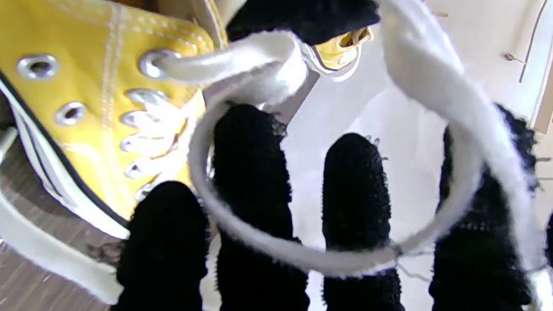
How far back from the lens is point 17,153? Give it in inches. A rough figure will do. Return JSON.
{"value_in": 7}

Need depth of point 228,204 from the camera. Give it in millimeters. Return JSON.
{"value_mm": 99}

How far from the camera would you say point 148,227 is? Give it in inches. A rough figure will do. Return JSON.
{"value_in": 4}

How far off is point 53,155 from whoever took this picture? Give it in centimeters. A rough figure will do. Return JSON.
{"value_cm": 15}

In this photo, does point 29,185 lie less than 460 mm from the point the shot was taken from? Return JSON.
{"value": true}

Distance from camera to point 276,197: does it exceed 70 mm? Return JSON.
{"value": true}

